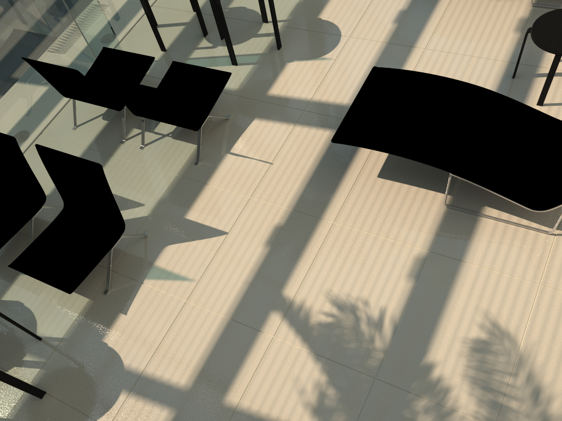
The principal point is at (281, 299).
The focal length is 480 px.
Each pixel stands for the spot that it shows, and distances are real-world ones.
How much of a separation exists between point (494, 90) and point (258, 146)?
88.2 inches

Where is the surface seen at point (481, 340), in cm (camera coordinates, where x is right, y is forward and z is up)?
(142, 338, -29)

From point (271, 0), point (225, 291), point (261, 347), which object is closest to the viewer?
point (261, 347)

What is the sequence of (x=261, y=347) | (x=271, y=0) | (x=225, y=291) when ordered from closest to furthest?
(x=261, y=347) < (x=225, y=291) < (x=271, y=0)

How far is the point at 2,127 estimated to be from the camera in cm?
483

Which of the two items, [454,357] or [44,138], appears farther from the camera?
[44,138]

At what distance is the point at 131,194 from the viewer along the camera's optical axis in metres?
4.59

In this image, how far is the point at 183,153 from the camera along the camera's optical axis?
4.72m

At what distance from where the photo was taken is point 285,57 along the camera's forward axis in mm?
5124

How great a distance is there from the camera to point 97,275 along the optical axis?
13.8 ft

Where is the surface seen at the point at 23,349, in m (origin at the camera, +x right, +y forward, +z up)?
(-2.15, 3.99, -0.42)

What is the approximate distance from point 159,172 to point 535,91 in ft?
11.7

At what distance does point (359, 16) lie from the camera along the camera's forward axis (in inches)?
206

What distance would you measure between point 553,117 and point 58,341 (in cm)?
441

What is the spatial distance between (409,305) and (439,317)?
238mm

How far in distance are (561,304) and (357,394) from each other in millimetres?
1589

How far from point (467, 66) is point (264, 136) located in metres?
2.06

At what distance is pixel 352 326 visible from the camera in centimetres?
359

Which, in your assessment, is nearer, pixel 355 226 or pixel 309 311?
pixel 309 311

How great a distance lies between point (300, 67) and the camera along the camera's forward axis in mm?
5017

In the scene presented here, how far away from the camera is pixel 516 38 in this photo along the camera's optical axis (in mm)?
4680

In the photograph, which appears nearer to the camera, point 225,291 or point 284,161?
point 225,291

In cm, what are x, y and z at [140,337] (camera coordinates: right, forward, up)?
(-113, 386, -31)
